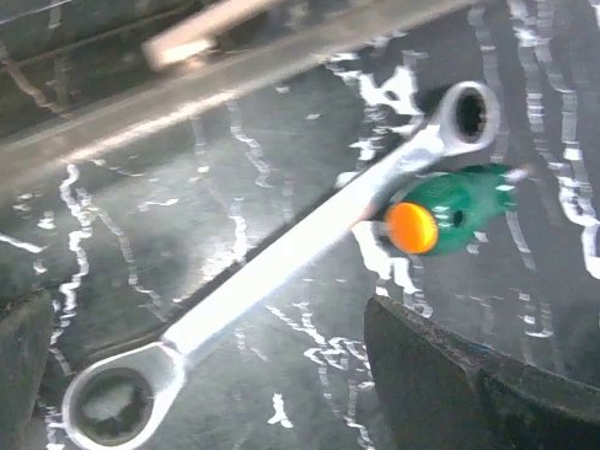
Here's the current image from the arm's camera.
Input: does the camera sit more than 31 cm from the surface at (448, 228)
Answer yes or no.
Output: No.
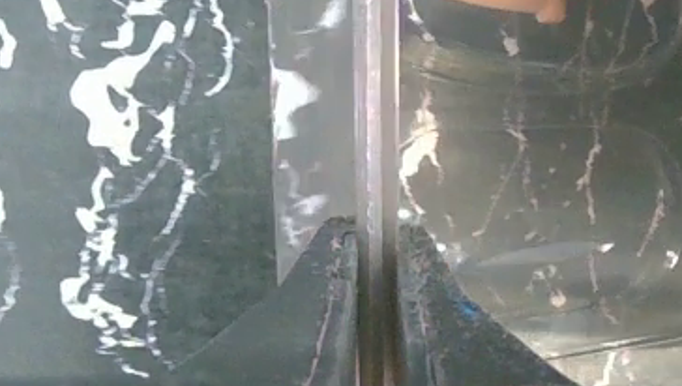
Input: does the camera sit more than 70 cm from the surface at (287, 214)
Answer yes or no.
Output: No.
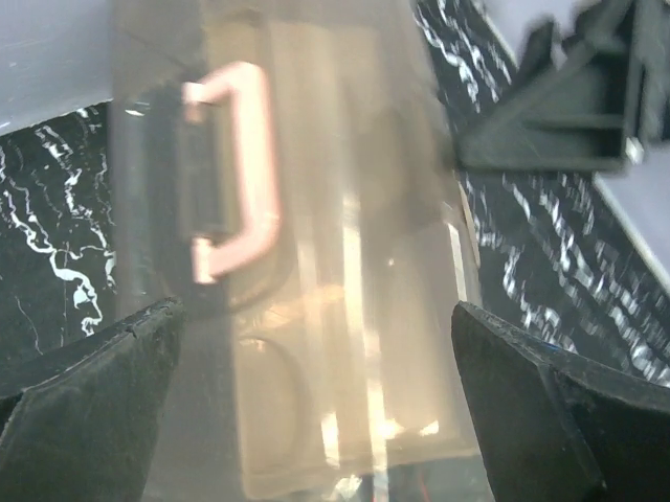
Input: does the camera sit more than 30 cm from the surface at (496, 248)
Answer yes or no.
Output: Yes.
